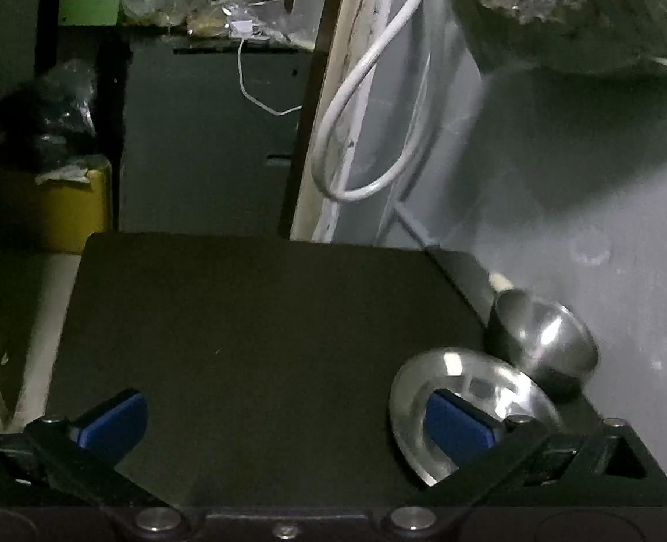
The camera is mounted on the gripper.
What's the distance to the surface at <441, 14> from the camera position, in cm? Its depth is about 58.8 cm.
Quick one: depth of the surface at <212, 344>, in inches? I'd estimate 12.7 in.
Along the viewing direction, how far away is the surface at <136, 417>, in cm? 12.3 cm or so.
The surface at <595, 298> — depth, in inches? Maybe 15.4 in.
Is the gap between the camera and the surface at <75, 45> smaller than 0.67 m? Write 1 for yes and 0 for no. 0
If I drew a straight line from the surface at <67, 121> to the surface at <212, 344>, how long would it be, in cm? They're about 138.5 cm apart.
